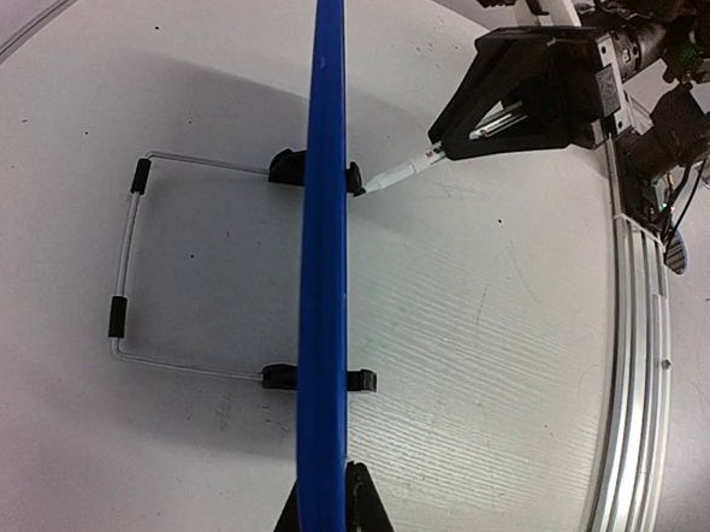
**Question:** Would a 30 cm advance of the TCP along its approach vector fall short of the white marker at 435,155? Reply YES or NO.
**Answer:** NO

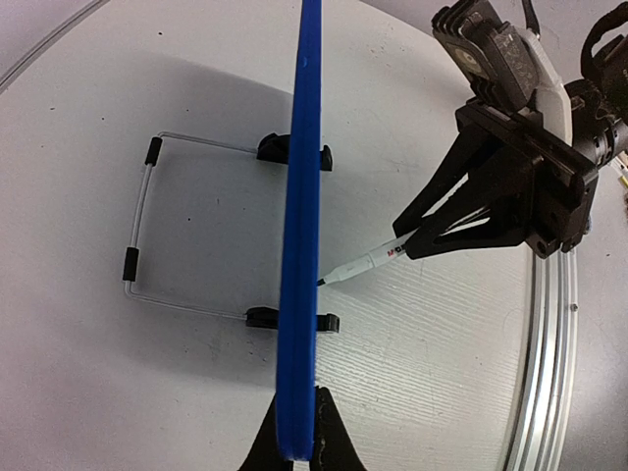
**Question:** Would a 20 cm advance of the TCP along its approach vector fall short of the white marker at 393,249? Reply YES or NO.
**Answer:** NO

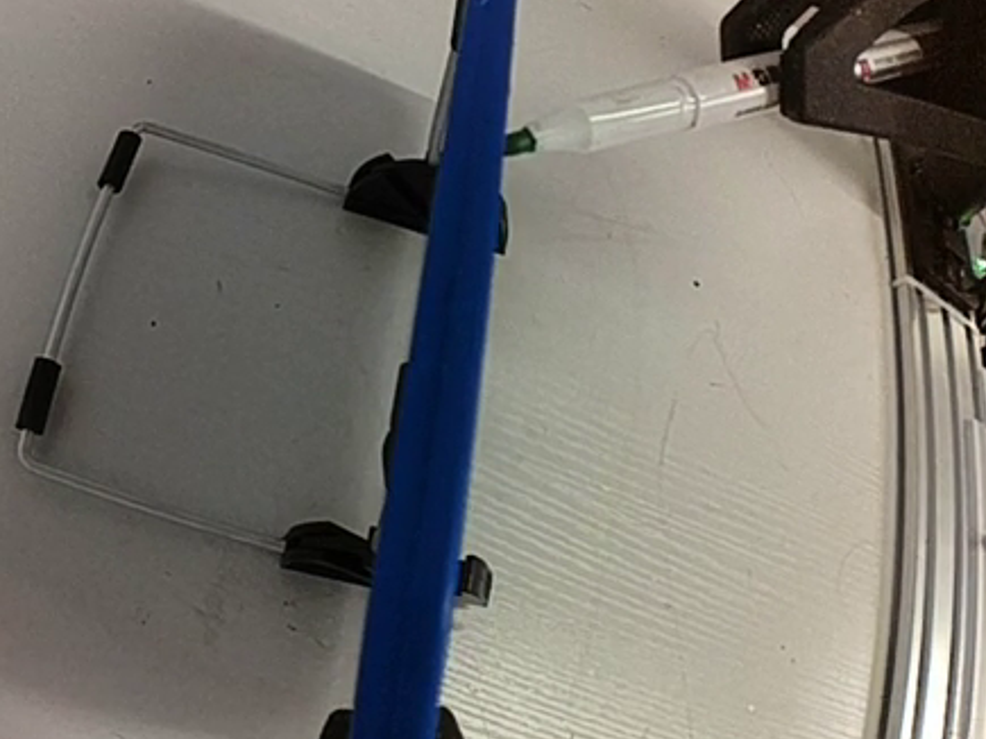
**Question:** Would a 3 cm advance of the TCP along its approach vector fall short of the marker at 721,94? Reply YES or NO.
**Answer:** YES

